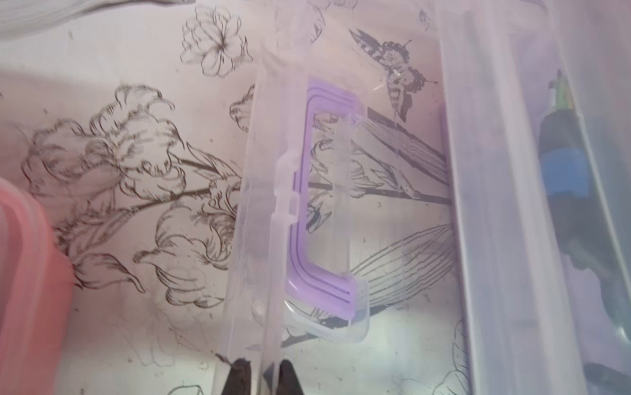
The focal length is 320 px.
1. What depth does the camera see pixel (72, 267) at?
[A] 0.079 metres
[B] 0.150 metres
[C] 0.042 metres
[B] 0.150 metres
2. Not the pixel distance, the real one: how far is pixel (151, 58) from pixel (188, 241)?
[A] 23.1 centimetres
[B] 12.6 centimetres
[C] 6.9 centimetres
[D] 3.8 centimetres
[B] 12.6 centimetres
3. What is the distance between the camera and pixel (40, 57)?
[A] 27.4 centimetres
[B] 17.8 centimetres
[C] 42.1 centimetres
[B] 17.8 centimetres
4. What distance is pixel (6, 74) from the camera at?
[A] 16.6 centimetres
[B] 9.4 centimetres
[A] 16.6 centimetres
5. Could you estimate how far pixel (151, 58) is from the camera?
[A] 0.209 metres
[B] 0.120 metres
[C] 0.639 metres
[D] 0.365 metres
[A] 0.209 metres
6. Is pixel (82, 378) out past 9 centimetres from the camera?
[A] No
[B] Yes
[B] Yes
